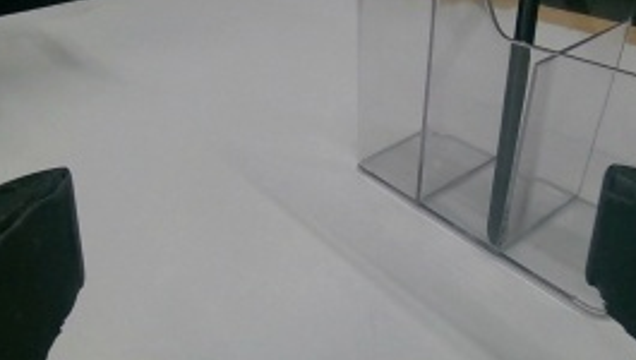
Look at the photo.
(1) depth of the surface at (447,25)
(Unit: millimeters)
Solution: 182 mm
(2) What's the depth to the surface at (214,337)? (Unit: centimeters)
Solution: 18.2 cm
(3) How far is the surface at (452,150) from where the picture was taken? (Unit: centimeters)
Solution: 20.6 cm
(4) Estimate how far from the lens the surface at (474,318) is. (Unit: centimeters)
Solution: 18.7 cm
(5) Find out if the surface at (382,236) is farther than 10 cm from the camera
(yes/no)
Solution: Yes
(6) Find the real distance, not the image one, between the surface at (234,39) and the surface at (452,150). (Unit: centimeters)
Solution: 26.5 cm
